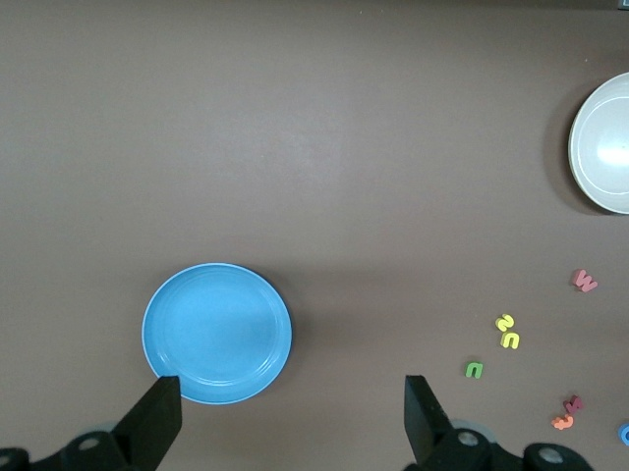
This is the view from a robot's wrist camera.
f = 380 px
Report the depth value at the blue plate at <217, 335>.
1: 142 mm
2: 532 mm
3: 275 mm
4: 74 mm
2
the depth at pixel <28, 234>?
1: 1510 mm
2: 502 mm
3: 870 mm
2
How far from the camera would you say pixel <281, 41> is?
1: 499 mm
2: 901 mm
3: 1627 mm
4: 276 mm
1
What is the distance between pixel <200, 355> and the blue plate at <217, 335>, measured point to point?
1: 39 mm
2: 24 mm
1
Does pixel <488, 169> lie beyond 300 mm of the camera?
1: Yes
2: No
1
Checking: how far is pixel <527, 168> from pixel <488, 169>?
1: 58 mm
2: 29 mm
1
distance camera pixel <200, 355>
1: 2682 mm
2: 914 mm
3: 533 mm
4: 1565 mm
3
